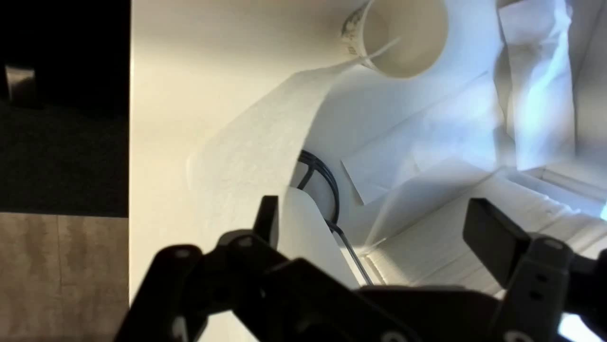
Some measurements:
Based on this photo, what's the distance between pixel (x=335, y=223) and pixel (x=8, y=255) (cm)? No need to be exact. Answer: 138 cm or so.
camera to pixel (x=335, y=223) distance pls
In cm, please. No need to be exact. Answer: I'd say 48 cm.
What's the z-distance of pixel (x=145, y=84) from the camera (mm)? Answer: About 392 mm from the camera.
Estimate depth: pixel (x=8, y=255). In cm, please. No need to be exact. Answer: 126 cm.
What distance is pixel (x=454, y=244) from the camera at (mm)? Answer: Close to 444 mm.
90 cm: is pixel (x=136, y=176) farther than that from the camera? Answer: no
